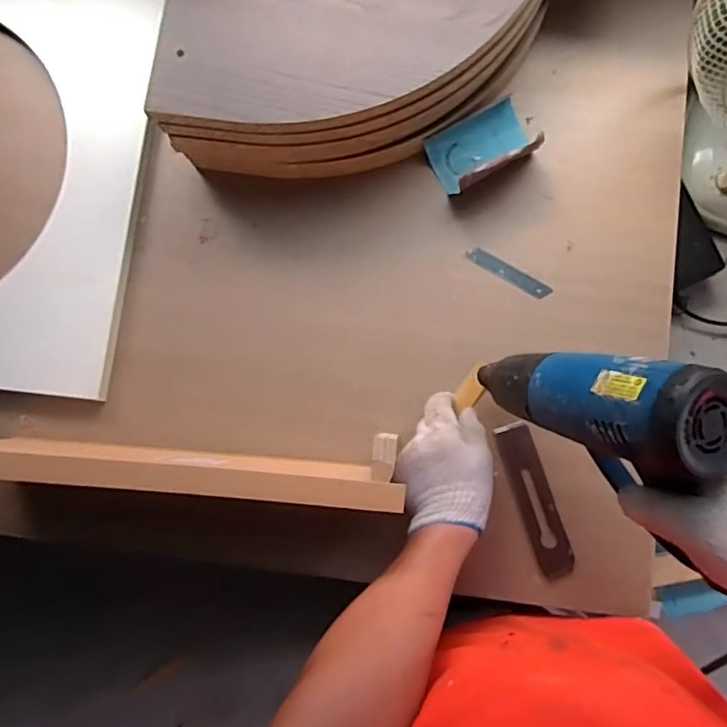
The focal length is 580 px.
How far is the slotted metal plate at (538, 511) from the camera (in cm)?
60.5
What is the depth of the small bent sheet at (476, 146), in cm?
62.5
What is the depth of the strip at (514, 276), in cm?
63.7
